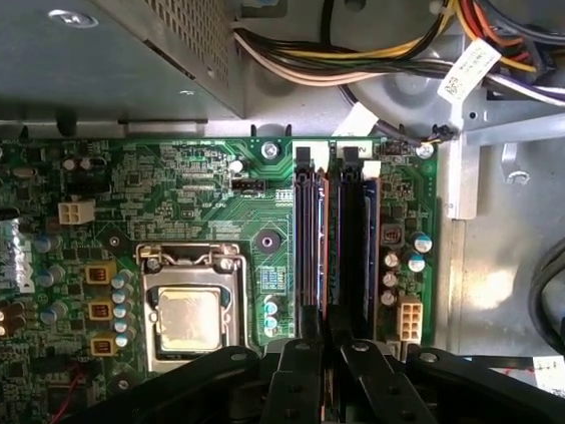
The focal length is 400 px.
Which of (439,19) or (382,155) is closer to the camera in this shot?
(439,19)

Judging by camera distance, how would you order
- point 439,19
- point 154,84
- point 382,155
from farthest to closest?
point 382,155, point 439,19, point 154,84

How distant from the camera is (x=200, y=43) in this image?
110 millimetres

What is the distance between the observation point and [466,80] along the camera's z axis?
6.13 inches

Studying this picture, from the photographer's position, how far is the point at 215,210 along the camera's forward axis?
191mm

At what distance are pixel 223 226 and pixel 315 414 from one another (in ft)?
0.403

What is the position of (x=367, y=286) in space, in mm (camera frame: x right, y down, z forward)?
(37, 33, 173)

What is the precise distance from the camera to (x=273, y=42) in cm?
17.0

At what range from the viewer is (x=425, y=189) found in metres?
0.186

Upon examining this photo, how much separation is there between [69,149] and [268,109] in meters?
0.097

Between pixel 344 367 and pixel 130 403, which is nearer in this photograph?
pixel 130 403

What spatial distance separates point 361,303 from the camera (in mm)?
176

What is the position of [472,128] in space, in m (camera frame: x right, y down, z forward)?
(0.090, -0.040, 0.185)

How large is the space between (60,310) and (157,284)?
0.174 feet

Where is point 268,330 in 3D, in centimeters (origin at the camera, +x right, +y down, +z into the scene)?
(-0.7, 5.9, 19.7)

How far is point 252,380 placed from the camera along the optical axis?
106mm

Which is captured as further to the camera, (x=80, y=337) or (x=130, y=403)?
(x=80, y=337)

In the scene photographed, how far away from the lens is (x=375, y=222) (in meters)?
0.166

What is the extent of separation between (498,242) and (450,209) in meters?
0.035

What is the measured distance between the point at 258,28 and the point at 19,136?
128 millimetres

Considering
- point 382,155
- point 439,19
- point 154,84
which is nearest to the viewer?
point 154,84

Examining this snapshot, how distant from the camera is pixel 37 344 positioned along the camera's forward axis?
0.668 feet

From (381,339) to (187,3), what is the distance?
160 millimetres
